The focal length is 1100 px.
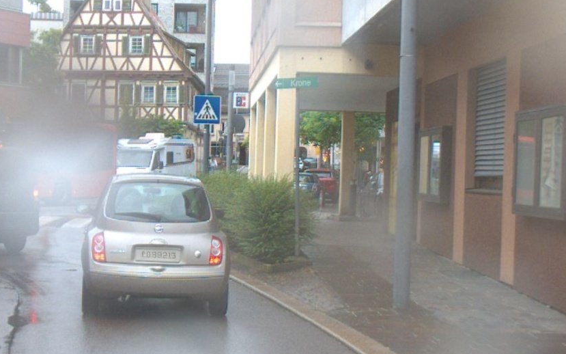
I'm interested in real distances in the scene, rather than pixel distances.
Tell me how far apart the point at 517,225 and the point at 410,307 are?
272 centimetres

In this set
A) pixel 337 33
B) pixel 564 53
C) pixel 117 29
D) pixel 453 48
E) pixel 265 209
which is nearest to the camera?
pixel 564 53

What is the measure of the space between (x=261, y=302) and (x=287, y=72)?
24.9ft

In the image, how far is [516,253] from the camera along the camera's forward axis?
14.5m

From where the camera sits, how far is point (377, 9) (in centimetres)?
1662

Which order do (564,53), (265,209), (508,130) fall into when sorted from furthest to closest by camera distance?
(265,209) → (508,130) → (564,53)

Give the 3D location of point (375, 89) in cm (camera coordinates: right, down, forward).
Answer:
(200, -183, 2440)

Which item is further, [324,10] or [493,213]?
[324,10]

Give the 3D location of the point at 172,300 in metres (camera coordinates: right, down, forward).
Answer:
(-1.17, 1.24, 11.60)

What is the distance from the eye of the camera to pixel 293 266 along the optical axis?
16.8 m

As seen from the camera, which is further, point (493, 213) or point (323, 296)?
point (493, 213)

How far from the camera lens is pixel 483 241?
16350mm

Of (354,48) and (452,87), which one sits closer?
(452,87)

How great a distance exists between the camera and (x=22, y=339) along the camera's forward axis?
10172mm

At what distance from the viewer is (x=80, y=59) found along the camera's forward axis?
70.0 m

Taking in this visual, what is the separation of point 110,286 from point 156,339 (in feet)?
2.33

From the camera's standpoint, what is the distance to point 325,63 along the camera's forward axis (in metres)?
20.4

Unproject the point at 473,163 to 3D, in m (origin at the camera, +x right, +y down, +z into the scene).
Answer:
(2.90, -0.19, 17.20)

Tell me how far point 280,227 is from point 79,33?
2178 inches

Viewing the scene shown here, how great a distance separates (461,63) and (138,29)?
2101 inches

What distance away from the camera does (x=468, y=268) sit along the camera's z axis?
16.5 meters

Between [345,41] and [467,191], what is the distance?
4.37 metres

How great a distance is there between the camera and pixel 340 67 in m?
20.4
